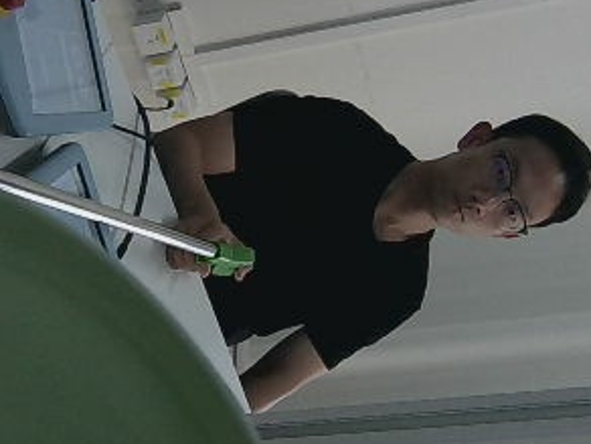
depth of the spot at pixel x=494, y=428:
1.5 ft
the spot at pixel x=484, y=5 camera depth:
7.7 ft
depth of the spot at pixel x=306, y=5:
7.9 ft
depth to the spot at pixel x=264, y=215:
5.2 ft
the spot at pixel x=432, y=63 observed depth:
8.0 ft
